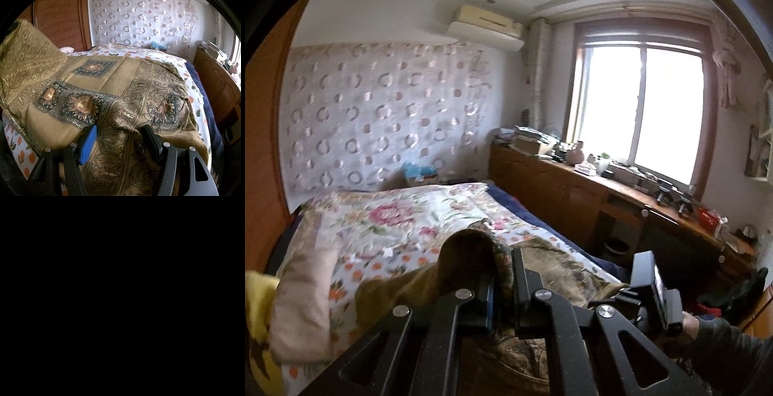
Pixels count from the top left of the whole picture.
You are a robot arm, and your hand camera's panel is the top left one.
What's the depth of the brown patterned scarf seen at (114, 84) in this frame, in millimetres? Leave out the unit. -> 196
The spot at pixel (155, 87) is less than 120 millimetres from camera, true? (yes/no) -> No
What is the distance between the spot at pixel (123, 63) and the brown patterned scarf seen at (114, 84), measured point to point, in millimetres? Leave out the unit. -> 101
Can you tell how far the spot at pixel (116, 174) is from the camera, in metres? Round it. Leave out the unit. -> 0.09
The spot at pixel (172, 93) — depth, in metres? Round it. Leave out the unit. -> 0.17
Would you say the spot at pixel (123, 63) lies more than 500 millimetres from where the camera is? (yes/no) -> No
